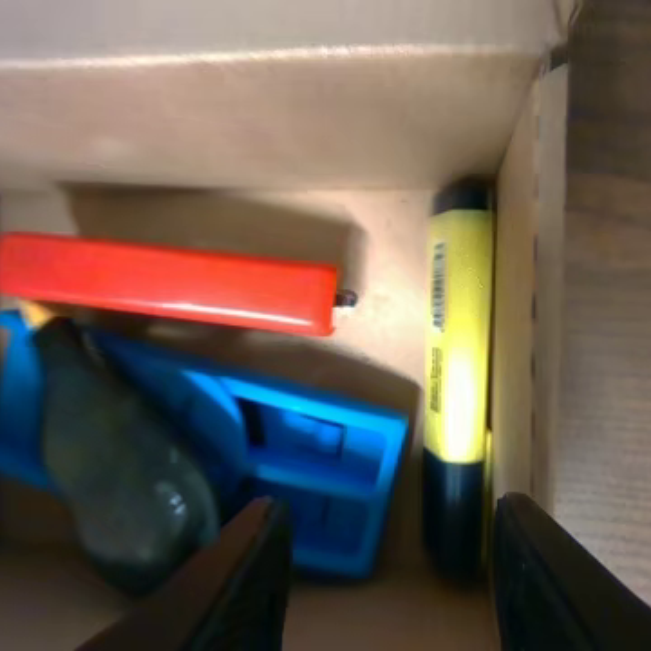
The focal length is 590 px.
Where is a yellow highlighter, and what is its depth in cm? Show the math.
Location: (456, 445)
Opposite edges: (453, 577), (462, 185)
Apparent span = sqrt((462 - 453)**2 + (577 - 185)**2) = 392 px
Physical span ~ 12.2 cm
Depth = focal length * physical span / apparent span = 590 * 12.2 / 392 = 18.4 cm
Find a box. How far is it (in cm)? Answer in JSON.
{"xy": [259, 127], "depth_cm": 14.2}
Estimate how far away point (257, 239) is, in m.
0.207
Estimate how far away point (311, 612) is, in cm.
16.5
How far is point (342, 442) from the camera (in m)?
0.188
